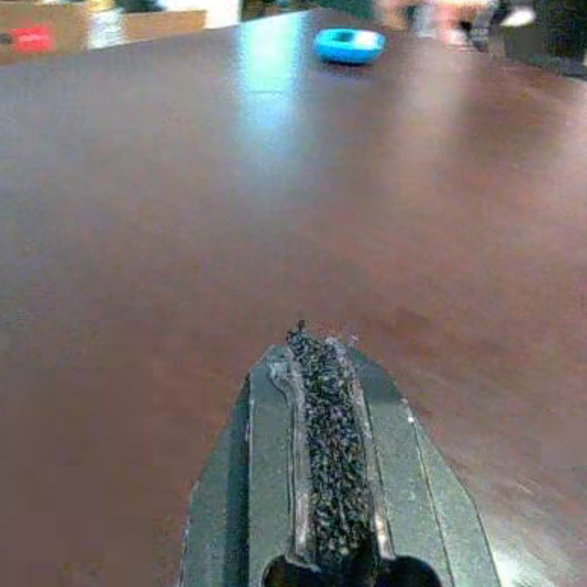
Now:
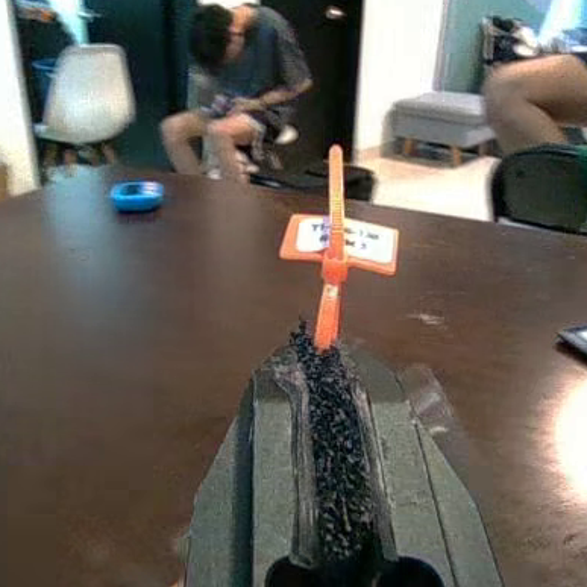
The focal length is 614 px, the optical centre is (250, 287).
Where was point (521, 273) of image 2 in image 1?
out of view
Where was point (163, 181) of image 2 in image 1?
[384, 32]
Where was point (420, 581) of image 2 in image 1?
on the gripper
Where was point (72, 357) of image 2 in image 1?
[248, 206]
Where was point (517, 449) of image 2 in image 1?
out of view
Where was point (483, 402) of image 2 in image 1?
out of view
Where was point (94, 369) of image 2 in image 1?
[271, 225]
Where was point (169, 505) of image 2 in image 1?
hidden
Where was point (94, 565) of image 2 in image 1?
hidden
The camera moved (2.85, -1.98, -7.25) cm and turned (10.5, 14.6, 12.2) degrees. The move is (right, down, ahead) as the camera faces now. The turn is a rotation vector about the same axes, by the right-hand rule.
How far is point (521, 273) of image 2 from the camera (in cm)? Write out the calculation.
Match in image 1: out of view, so can't triangulate
Depth ≈ 54.0 cm
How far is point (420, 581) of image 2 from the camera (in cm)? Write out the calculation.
Match in image 1: it moves with the camera, so can't triangulate
Depth ≈ 6.8 cm
